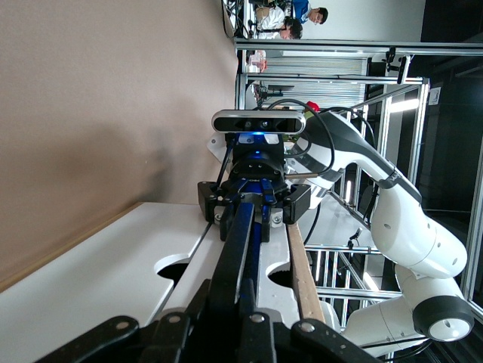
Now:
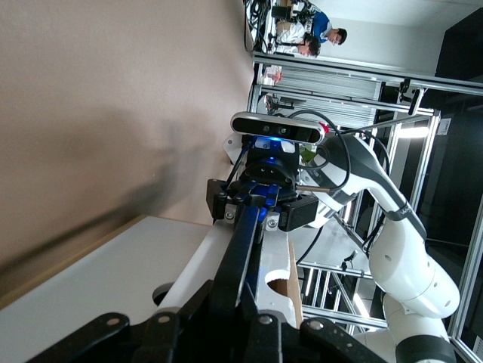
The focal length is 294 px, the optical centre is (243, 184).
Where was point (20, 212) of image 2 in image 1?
[6, 195]
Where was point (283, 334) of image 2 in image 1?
on the gripper
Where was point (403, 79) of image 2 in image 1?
[388, 49]
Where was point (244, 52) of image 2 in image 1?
[225, 39]
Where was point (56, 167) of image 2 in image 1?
[40, 149]
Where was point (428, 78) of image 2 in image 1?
[413, 44]
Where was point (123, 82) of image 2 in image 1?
[101, 63]
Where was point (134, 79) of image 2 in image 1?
[112, 60]
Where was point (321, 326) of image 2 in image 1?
on the gripper
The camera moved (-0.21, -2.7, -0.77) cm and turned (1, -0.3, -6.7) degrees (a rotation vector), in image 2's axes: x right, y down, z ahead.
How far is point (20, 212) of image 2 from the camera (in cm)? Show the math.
Match in image 1: (6, 195)
Lens distortion: small
Without the rotation = (6, 195) rotated by (-1, 0.3, 6.7) degrees = (9, 173)
Shift in y = 173 - 212 = -39 px
Pixels from centre = 173 - 184 = -11 px
Depth = (focal length * move down - pixels from centre * move ahead) / shift = (294 * (-2.7) - (-11) * (-0.77)) / (-39) = (-793.8 - 8.47) / (-39) = -802.27 / (-39) = 20.6 cm
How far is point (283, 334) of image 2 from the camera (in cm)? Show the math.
Match in image 1: it moves with the camera, so can't triangulate
Estimated depth: about 10.9 cm
